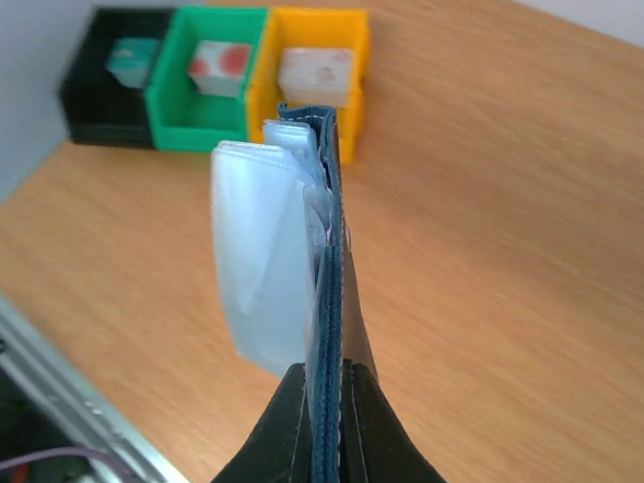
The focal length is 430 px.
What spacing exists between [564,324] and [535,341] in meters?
0.035

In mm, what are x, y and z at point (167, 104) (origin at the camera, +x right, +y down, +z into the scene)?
(-188, -167, 520)

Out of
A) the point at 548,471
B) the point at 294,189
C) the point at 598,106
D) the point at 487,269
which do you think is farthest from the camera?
the point at 598,106

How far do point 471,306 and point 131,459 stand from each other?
1.222 ft

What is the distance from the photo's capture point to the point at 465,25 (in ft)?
1.861

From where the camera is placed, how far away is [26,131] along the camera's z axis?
601 millimetres

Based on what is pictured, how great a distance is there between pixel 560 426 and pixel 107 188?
22.32 inches

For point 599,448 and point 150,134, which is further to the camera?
point 150,134

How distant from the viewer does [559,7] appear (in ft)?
1.778

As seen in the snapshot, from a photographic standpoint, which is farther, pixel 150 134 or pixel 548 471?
pixel 150 134

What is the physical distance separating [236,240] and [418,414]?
0.329 metres

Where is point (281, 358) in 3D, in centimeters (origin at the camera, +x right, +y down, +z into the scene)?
(-1.6, 4.6, 16.8)

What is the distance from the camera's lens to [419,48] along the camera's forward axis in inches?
22.19

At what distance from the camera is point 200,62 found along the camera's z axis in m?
0.546

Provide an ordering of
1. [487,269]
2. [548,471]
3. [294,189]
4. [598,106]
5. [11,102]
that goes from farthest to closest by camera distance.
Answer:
[11,102] → [598,106] → [487,269] → [548,471] → [294,189]

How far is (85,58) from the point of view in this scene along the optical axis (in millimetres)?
542

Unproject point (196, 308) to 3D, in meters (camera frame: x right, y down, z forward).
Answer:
(-0.138, 0.074, 0.475)

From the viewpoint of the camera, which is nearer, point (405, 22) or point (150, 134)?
point (150, 134)

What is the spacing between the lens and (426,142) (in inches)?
20.12

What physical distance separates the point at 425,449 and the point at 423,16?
537 millimetres

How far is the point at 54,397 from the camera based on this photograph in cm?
46.0

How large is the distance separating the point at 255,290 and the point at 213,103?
0.478 meters

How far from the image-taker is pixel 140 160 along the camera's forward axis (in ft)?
1.827
